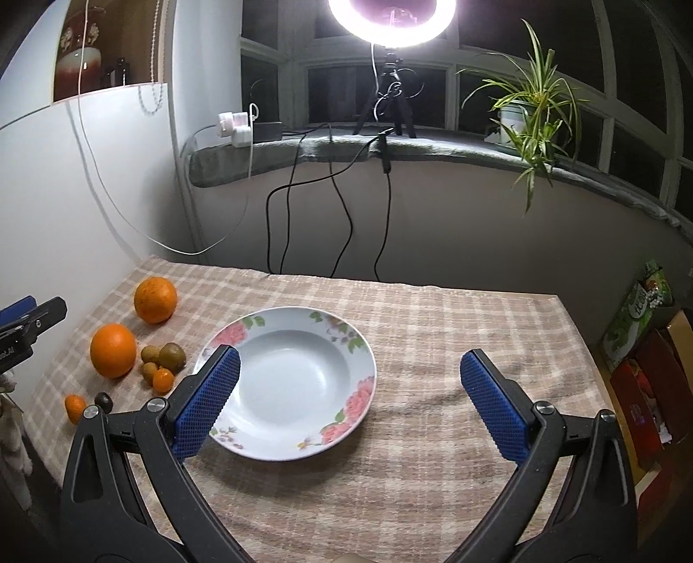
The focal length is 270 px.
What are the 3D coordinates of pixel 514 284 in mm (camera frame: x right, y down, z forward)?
(349, 24, 485)

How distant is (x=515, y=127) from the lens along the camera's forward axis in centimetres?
38.1

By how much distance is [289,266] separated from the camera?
58.1 cm

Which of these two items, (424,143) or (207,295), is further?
(424,143)

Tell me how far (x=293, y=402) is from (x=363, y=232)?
1.154 ft

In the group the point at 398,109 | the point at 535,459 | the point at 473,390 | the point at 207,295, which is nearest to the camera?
the point at 535,459

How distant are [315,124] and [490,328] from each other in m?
1.175

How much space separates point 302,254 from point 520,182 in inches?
17.95

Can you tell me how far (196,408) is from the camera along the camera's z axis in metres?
0.068

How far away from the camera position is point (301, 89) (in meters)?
1.011

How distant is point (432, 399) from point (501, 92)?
1.210m

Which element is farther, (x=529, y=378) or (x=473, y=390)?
(x=529, y=378)

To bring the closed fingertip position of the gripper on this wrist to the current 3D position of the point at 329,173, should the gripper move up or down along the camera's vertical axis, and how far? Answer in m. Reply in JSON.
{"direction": "up", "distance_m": 0.214}

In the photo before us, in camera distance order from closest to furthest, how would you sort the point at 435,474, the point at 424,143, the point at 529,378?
the point at 435,474 → the point at 529,378 → the point at 424,143

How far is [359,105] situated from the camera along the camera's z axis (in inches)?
40.93

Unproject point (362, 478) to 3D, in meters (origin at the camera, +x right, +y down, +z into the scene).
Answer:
(0.011, 0.163, 0.165)

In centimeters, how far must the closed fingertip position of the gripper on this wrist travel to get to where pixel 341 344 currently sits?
14.2

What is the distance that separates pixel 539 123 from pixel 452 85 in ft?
2.766

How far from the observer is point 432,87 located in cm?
90.8

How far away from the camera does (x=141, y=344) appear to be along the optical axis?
0.277 meters

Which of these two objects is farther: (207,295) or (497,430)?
(207,295)

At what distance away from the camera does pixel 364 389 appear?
0.706 feet

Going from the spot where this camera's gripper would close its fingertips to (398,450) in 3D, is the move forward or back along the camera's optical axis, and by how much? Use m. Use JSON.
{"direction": "forward", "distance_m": 0.058}

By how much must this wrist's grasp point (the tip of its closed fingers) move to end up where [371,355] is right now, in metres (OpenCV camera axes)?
(0.020, 0.041, 0.111)

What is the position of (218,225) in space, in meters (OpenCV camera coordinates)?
(-0.308, -0.112, 0.572)

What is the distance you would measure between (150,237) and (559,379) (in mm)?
764

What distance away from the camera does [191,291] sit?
379 mm
